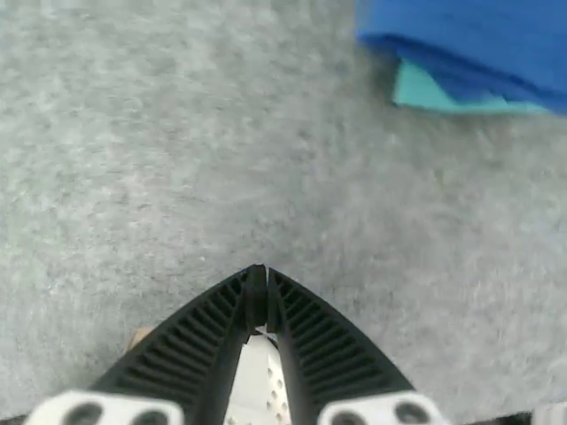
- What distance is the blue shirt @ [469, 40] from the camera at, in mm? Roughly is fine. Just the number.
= 144
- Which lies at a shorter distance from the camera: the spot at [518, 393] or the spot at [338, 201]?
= spot at [338, 201]
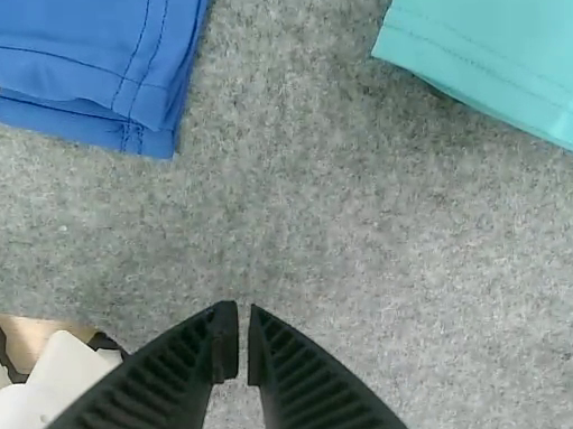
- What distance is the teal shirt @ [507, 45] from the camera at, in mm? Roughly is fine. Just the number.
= 185
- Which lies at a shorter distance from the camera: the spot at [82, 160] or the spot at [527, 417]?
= spot at [82, 160]
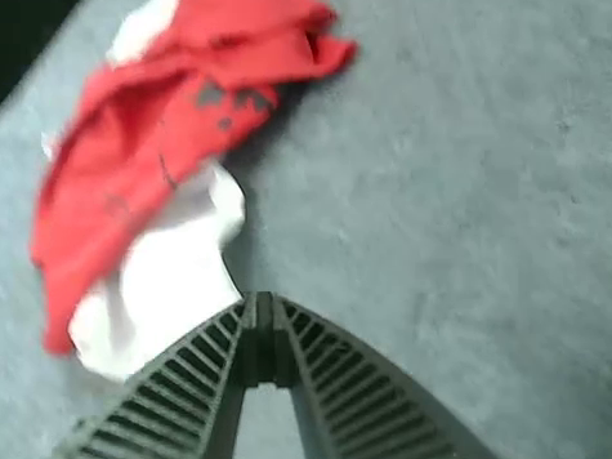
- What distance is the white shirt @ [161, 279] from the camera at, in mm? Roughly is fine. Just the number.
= 315
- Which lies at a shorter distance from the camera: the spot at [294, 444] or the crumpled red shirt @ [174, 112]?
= spot at [294, 444]
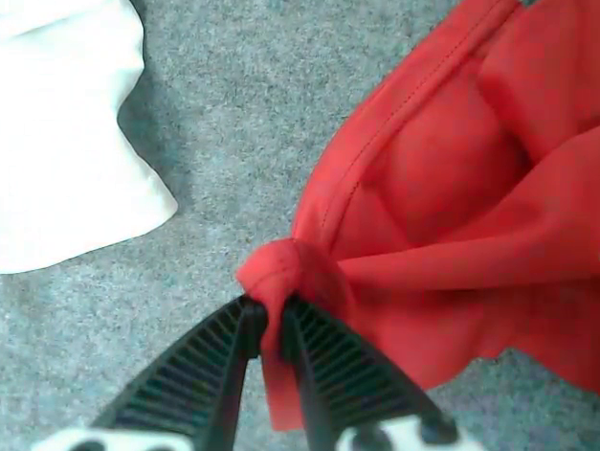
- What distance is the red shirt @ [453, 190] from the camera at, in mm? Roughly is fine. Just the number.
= 160
